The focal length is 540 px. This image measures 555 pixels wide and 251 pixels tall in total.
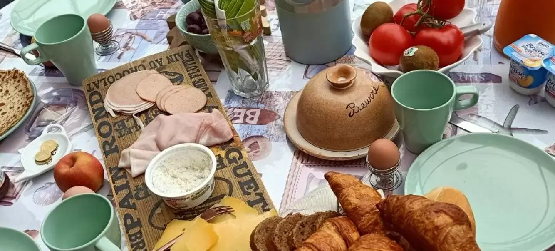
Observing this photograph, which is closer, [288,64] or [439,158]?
[439,158]

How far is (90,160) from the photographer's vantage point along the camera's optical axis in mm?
998

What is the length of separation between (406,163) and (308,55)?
375 mm

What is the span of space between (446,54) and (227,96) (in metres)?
0.46

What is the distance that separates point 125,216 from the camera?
92 centimetres

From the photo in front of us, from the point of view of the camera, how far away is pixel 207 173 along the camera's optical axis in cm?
93

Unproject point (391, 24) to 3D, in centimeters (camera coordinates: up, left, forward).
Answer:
(20, -23, 106)

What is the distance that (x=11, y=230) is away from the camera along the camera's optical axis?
906 millimetres

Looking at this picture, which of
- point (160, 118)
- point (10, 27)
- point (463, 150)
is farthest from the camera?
point (10, 27)

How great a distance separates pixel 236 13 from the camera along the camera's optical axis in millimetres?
1016

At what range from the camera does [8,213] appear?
38.8 inches

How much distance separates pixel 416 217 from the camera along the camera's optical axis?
1.99 ft

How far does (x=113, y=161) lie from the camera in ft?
3.39

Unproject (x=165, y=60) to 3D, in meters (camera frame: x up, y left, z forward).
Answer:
(0.15, 0.25, 1.24)

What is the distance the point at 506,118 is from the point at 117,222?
70 centimetres

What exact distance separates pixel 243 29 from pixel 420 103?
14.3 inches

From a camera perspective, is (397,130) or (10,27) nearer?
(397,130)

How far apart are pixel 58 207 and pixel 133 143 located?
0.78ft

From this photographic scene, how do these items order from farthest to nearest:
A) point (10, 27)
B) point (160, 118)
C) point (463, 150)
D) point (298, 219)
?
1. point (10, 27)
2. point (160, 118)
3. point (463, 150)
4. point (298, 219)

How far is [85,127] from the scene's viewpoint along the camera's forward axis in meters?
1.15

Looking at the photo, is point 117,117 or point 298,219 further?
point 117,117

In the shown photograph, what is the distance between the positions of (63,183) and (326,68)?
54cm

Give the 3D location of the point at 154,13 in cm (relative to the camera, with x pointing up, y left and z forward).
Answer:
(29, 32, 144)
